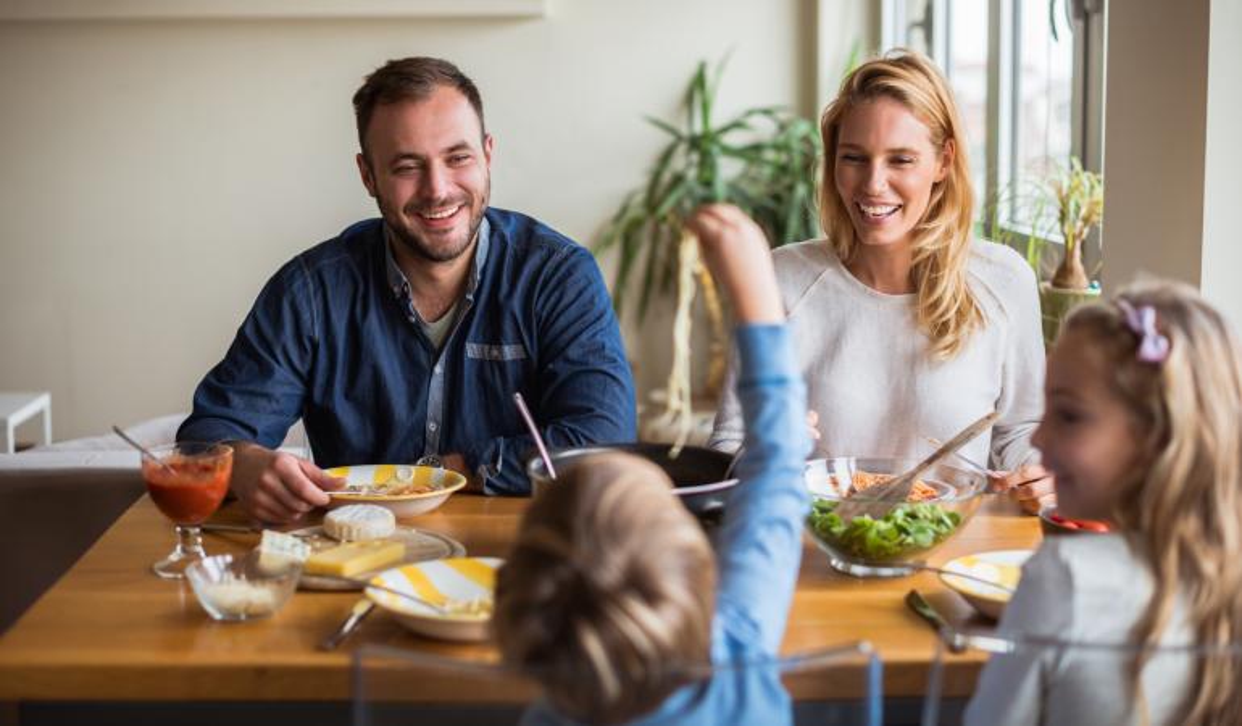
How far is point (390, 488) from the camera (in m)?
2.018
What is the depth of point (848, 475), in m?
1.677
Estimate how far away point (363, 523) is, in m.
1.793
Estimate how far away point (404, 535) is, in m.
1.743
